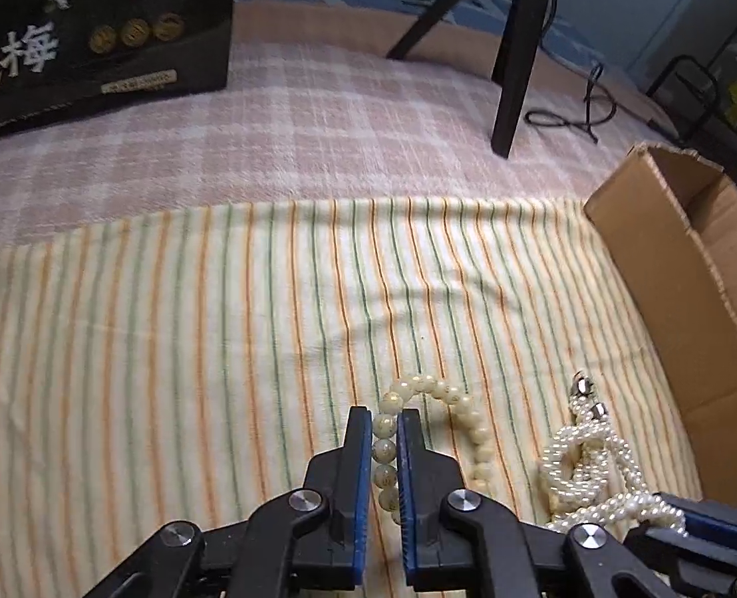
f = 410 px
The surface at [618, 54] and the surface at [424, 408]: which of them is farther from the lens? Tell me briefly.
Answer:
The surface at [618, 54] is further.
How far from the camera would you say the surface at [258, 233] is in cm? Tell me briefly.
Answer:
Depth: 17.2 centimeters.
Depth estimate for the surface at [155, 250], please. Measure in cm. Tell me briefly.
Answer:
Its depth is about 15.6 centimeters.
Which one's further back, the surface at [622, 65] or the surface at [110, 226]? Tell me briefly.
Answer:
The surface at [622, 65] is more distant.
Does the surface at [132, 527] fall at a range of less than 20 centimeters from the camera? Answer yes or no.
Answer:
yes
